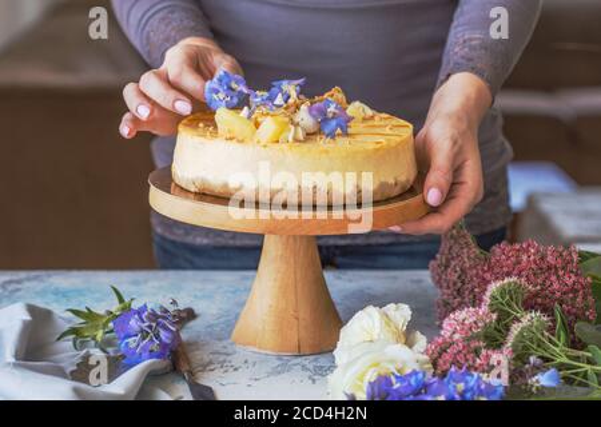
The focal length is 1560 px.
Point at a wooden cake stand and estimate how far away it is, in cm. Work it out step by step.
Position in the image: (282, 263)
Edge pixels: (151, 204), (341, 322)
Span in pixels = sqrt((341 - 151)^2 + (322 - 204)^2) = 224 px
Actual span: about 20.6 cm
Depth = focal length * actual span / span in pixels = 1560 * 20.6 / 224 = 143.5 cm
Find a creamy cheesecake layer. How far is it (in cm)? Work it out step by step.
Position in the image: (298, 163)
Edge pixels: (172, 166), (413, 163)
Span in pixels = sqrt((413 - 172)^2 + (166 - 163)^2) = 241 px
Actual span: about 21.1 cm
Depth = focal length * actual span / span in pixels = 1560 * 21.1 / 241 = 136.6 cm
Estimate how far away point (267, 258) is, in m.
1.44
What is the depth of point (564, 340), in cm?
129.9
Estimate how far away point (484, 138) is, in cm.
179.4
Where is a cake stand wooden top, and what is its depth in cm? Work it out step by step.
Position in the image: (274, 218)
Edge pixels: (151, 204), (426, 212)
Span in pixels = sqrt((426 - 151)^2 + (212 - 204)^2) = 275 px
Actual span: about 23.7 cm
Depth = focal length * actual span / span in pixels = 1560 * 23.7 / 275 = 134.4 cm
